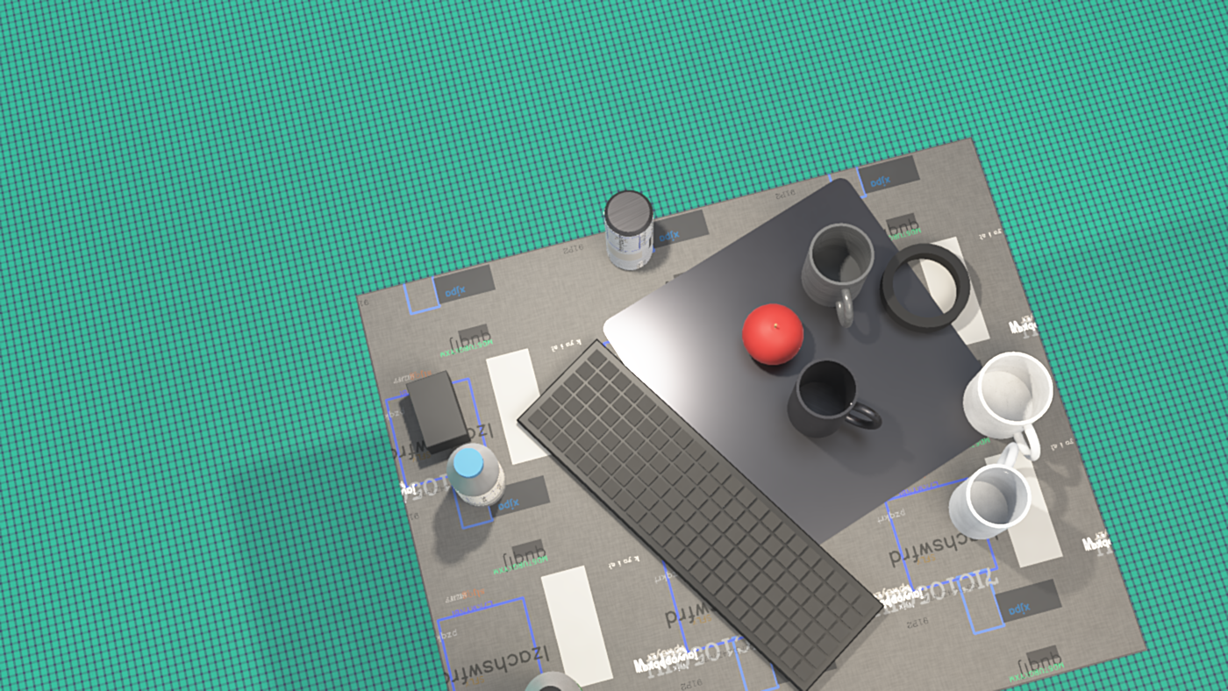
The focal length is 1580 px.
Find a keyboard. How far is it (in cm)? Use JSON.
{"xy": [701, 516], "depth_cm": 173.4}
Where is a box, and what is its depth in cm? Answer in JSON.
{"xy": [438, 412], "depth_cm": 173.9}
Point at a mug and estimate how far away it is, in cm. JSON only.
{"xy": [1010, 399], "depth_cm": 177.2}
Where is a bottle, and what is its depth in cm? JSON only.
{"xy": [476, 475], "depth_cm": 163.7}
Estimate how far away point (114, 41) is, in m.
2.91
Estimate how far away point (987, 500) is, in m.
1.75
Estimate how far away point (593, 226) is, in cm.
280.4
